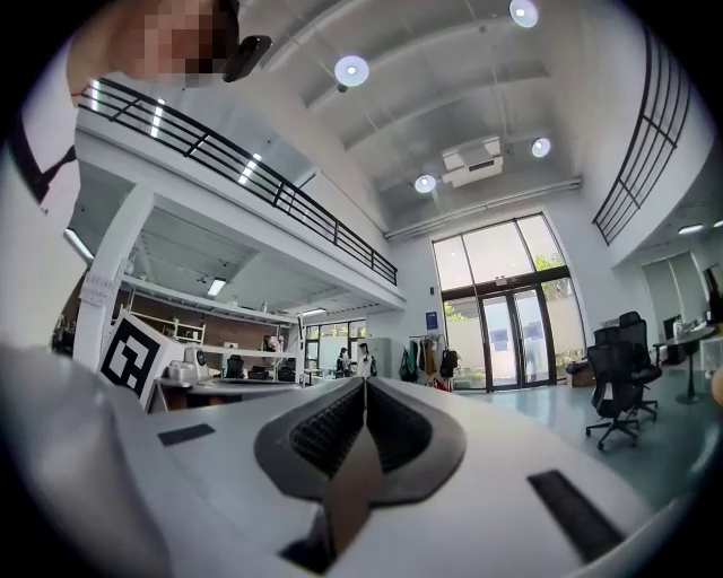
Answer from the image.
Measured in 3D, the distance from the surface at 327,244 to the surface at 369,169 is three hundred fifty centimetres.
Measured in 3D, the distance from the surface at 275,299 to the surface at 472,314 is five hundred fifty-one centimetres.
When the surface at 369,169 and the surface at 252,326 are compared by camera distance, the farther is the surface at 252,326.
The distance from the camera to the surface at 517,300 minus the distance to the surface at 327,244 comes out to eighty-five centimetres.
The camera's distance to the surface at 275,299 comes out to four hundred fifty-nine centimetres.
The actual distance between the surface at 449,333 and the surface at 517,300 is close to two hundred three centimetres.
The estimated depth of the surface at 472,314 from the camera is four hundred eleven centimetres.
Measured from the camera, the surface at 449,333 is four hundred thirty-four centimetres away.
